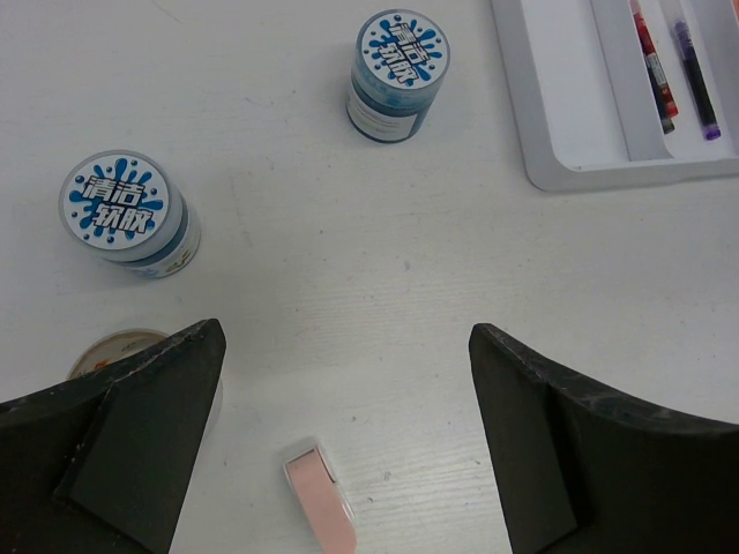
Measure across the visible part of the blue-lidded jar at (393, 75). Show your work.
True span ≈ 6.1 cm
Opposite edges: (353, 69), (442, 84)
Span in pixels = √((442 − 353)² + (84 − 69)²) = 90 px
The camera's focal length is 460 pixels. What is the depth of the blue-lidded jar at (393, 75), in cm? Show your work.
Distance = focal length × true span / span in pixels = 460 × 6.1 / 90 = 31.2 cm
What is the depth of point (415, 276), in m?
0.343
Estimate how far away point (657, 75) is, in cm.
38.9
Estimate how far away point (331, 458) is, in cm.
31.3
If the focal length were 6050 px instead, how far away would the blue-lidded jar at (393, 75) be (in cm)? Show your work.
Distance = focal length × true span / span in pixels = 6050 × 6.1 / 90 = 410.1 cm
